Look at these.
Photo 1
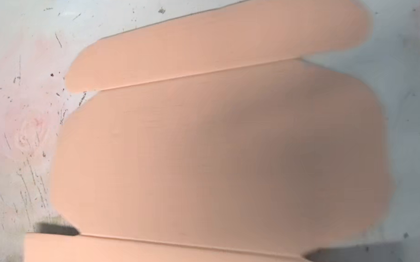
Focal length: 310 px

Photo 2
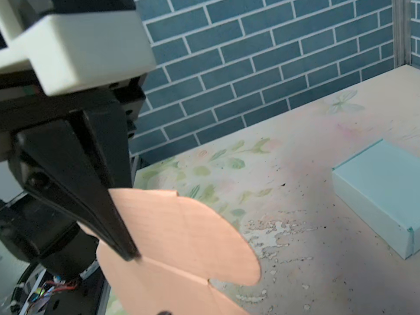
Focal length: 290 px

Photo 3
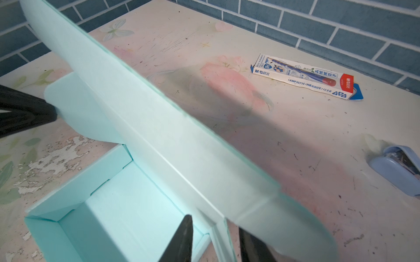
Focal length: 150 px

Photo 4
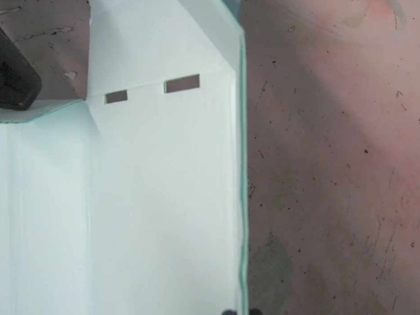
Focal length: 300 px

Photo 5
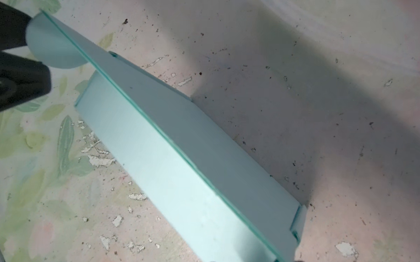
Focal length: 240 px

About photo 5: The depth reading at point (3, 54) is 11.2 cm.
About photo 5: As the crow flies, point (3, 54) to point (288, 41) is 20.0 cm.
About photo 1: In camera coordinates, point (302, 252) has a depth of 16.9 cm.
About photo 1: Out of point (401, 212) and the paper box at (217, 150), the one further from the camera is the paper box at (217, 150).
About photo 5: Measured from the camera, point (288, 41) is 22.4 cm away.
